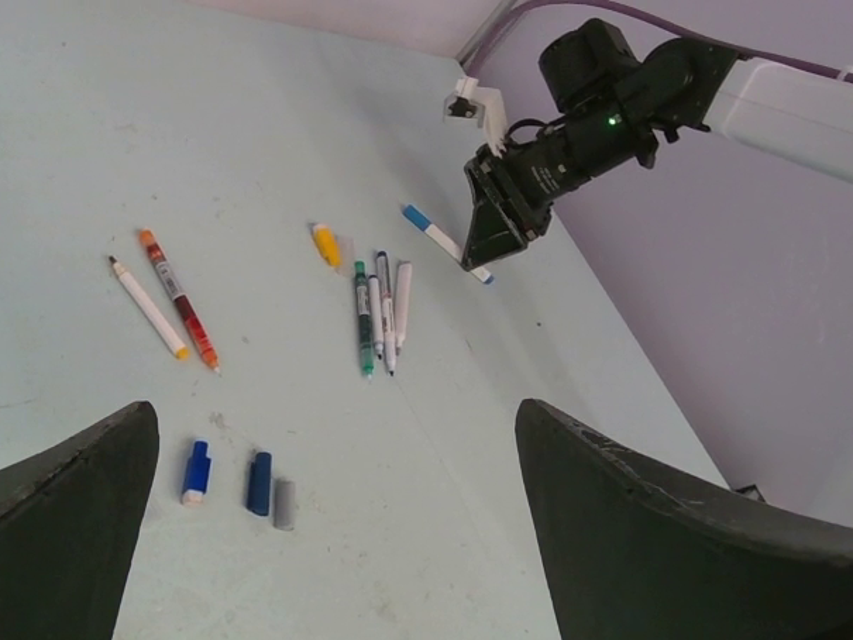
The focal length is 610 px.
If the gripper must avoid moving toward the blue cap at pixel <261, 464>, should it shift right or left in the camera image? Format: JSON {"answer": "right"}
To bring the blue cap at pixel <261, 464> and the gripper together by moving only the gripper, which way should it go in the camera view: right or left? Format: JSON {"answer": "left"}
